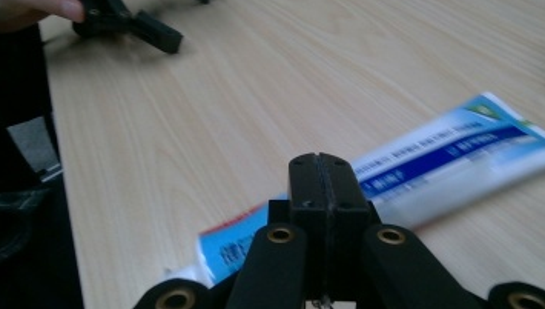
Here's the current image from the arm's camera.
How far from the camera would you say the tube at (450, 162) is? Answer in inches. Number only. 6.1
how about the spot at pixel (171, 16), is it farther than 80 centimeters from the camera No
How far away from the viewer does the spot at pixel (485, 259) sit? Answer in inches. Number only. 5.8
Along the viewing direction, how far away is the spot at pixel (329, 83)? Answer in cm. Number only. 23.8
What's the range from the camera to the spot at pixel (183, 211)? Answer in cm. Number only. 20.5
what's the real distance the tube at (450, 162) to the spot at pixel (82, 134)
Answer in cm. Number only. 26.8
